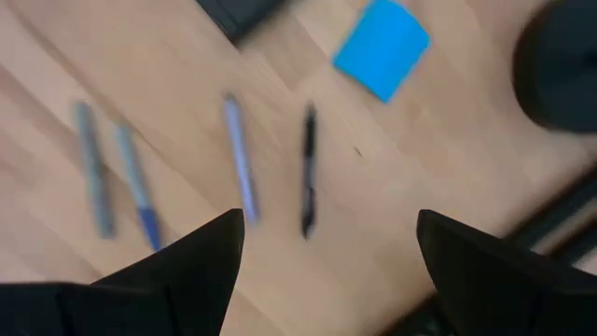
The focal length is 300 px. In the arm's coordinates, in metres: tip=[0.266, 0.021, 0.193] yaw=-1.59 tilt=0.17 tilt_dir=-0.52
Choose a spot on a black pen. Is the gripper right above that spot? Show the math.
Black pen: at (310, 121)
Where the gripper would land: (294, 145)
Gap right in the picture ~ 0.016 m
Gap up in the picture ~ 0.023 m
Picture right, in the arm's axes = (cos(yaw), sin(yaw)) = (cos(-1.59), sin(-1.59)) = (-0.019, -1.000)
Picture up, in the arm's axes = (-sin(yaw), cos(yaw)) = (1.000, -0.019)
Move = gap right * picture right + gap up * picture up = 0.016 * (-0.019, -1.000) + 0.023 * (1.000, -0.019) = (0.023, -0.016) m
New position = tip + move = (0.266, 0.021) + (0.023, -0.016) = (0.289, 0.005) m
Distance to move = sqrt(0.023**2 + (-0.016)**2) = 0.028 m
Lined up (within 0.02 m)? 0.028 >= 0.02, so no
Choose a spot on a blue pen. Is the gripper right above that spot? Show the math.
Blue pen: at (147, 215)
Where the gripper would land: (294, 145)
Gap right in the picture ~ -0.150 m
Gap up in the picture ~ -0.070 m
Picture right, in the arm's axes = (cos(yaw), sin(yaw)) = (cos(-1.59), sin(-1.59)) = (-0.019, -1.000)
Picture up, in the arm's axes = (-sin(yaw), cos(yaw)) = (1.000, -0.019)
Move = gap right * picture right + gap up * picture up = -0.150 * (-0.019, -1.000) + (-0.070) * (1.000, -0.019) = (-0.067, 0.151) m
New position = tip + move = (0.266, 0.021) + (-0.067, 0.151) = (0.199, 0.172) m
Distance to move = sqrt((-0.067)**2 + 0.151**2) = 0.165 m
Lined up (within 0.02 m)? 0.165 >= 0.02, so no
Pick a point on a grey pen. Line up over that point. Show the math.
Grey pen: at (84, 118)
Where the gripper would land: (294, 145)
Gap right in the picture ~ -0.201 m
Gap up in the picture ~ 0.027 m
Picture right, in the arm's axes = (cos(yaw), sin(yaw)) = (cos(-1.59), sin(-1.59)) = (-0.019, -1.000)
Picture up, in the arm's axes = (-sin(yaw), cos(yaw)) = (1.000, -0.019)
Move = gap right * picture right + gap up * picture up = -0.201 * (-0.019, -1.000) + 0.027 * (1.000, -0.019) = (0.031, 0.200) m
New position = tip + move = (0.266, 0.021) + (0.031, 0.200) = (0.297, 0.221) m
Distance to move = sqrt(0.031**2 + 0.200**2) = 0.202 m
Lined up to begin with (within 0.02 m)? 0.202 >= 0.02, so no
